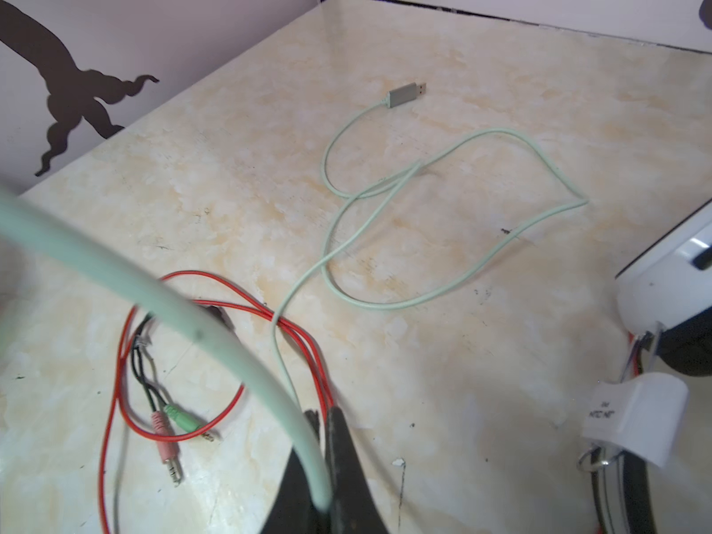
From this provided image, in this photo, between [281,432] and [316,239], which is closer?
[281,432]

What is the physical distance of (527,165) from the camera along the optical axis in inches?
11.43

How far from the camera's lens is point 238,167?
347mm

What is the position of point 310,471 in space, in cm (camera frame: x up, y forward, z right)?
(-4.2, 6.7, -1.1)

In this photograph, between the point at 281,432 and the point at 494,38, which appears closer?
the point at 281,432

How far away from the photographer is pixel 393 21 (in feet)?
1.56

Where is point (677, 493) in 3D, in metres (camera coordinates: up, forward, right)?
(-0.103, 0.173, 0.156)

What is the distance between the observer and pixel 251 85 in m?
0.45

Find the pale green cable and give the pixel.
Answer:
[392,306]

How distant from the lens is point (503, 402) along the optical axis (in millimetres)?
198

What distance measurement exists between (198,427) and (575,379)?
0.805 feet

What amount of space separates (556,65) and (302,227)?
33.6 cm

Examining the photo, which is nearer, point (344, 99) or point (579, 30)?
point (344, 99)

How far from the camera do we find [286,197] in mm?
311

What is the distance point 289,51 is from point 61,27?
33.6 centimetres

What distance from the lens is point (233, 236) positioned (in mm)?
293

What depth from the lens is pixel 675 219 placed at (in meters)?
0.25

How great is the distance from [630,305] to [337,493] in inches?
7.45
